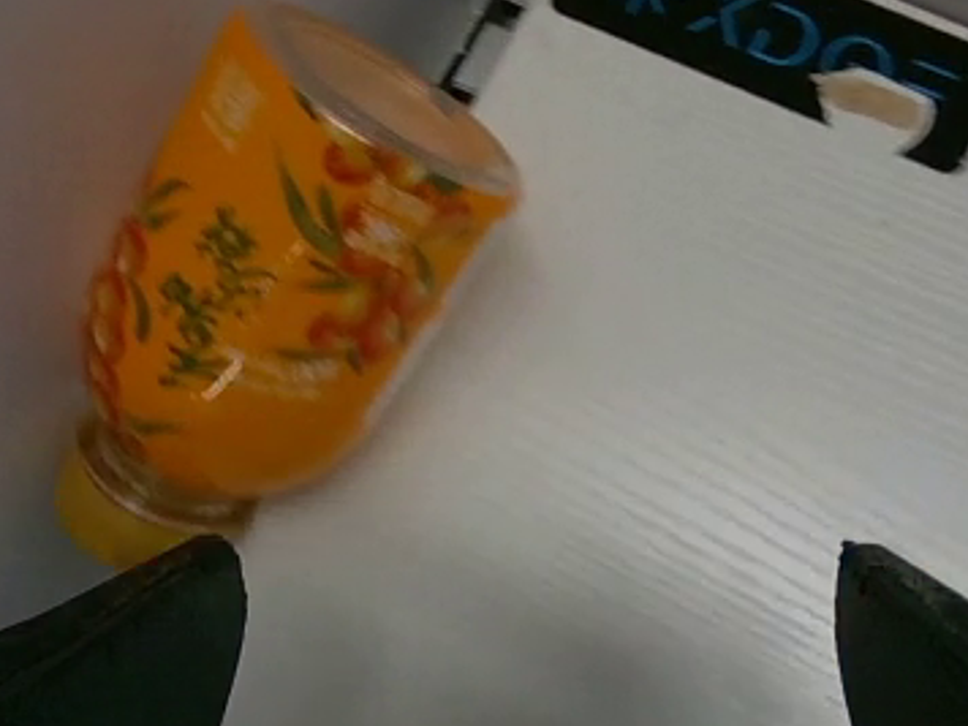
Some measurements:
What's the orange bottle at (x=311, y=216)'s width?
1) 4.3 inches 2) 2.3 inches
2)

Tell me the distance between the camera and the orange bottle at (x=311, y=216).
1) 31.5 inches 2) 7.2 inches 3) 15.1 inches
2)

What is the longest measurement of the orange bottle at (x=311, y=216)?
1) 4.7 inches 2) 9.5 inches
1)

